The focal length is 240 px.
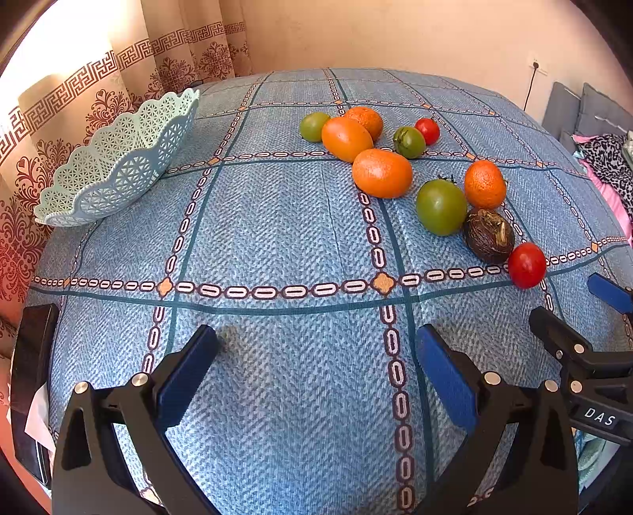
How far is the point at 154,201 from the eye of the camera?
176 millimetres

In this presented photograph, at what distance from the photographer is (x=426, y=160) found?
0.19m

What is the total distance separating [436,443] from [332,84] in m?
0.44

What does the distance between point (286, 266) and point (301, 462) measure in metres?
0.10

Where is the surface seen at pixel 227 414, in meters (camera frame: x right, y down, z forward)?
(-0.040, 0.072, 0.092)

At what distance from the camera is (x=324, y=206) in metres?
0.16

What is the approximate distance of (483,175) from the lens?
135 mm

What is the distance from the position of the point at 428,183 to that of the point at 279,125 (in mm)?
177

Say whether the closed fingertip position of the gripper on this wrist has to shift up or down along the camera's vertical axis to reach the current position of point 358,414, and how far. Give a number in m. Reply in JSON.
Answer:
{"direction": "down", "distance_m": 0.034}

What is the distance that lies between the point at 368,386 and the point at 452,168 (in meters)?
0.19

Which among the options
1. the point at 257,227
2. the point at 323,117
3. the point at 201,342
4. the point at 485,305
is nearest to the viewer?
the point at 201,342

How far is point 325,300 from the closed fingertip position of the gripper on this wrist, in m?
0.02

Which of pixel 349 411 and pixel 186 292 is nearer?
pixel 349 411

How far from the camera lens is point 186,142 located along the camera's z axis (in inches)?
9.25

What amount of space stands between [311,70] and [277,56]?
2.279ft

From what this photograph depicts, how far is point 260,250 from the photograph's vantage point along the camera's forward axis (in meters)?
0.14

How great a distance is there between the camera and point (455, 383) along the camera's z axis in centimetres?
6.7

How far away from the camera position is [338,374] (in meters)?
0.10

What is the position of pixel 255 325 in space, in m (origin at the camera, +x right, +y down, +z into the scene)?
(-0.030, 0.033, 0.118)

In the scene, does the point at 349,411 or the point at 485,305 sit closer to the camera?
the point at 349,411

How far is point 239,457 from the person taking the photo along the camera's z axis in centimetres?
7.9

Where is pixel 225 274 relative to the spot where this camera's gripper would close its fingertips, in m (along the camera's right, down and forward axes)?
(-0.051, -0.026, 0.003)

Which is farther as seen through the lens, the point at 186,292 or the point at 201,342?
the point at 186,292

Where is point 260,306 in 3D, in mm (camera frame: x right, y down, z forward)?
(-28, 24, 124)

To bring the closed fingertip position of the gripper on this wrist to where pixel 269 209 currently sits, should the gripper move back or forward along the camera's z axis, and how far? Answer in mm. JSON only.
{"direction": "forward", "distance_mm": 31}

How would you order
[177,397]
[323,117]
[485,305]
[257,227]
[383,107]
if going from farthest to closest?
[383,107] > [323,117] > [257,227] > [485,305] > [177,397]

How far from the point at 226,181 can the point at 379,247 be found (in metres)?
0.13
